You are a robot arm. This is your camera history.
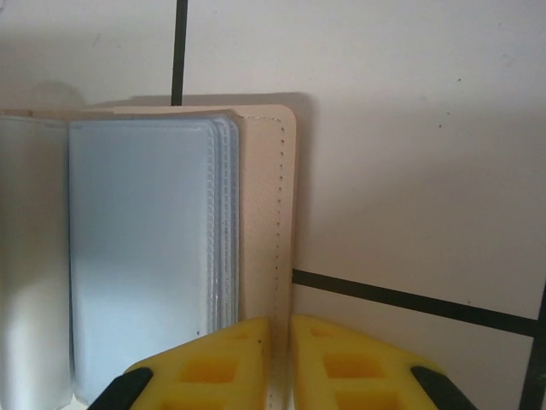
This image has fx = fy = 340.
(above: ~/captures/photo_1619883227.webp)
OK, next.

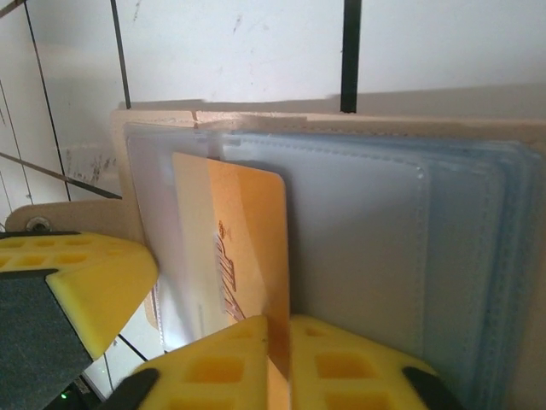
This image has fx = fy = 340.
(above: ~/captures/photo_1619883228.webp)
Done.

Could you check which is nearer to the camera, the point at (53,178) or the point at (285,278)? The point at (285,278)
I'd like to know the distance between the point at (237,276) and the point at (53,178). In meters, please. About 0.193 metres
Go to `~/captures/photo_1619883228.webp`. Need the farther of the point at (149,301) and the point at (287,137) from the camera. The point at (149,301)
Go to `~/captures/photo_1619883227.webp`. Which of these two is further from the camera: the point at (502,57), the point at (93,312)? The point at (93,312)
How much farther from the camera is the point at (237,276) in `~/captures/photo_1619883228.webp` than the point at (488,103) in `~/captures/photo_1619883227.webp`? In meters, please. 0.028 metres
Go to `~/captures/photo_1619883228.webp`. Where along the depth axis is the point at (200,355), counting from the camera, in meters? About 0.070 metres
